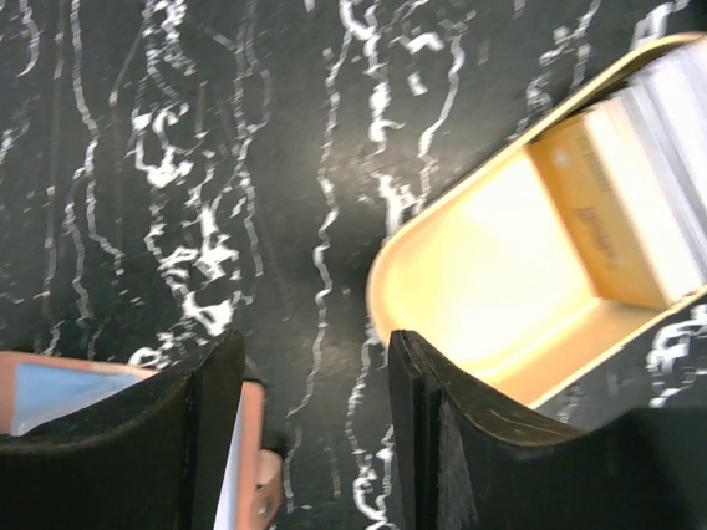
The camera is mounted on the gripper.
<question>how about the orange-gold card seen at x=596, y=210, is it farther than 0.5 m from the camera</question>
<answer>nope</answer>
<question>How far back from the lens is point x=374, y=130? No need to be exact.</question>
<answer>0.25 m</answer>
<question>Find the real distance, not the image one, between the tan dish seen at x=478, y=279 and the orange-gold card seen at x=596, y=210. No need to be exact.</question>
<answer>0.07 m</answer>
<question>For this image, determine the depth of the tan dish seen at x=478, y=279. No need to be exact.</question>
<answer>0.26 m</answer>
